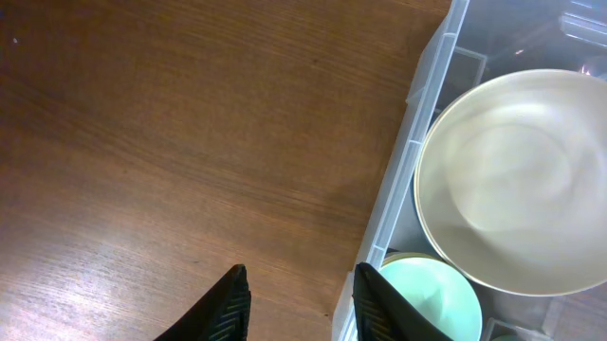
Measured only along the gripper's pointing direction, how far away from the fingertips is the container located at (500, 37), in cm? Roughly 29.0cm
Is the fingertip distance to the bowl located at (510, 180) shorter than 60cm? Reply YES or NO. YES
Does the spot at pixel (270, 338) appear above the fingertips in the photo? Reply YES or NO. NO
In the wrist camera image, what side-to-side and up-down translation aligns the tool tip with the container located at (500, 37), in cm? 21.1cm right, 5.8cm up
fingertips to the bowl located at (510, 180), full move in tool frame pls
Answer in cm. 22.0cm right, 8.0cm down, 21.9cm forward
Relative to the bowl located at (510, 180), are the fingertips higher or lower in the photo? Lower
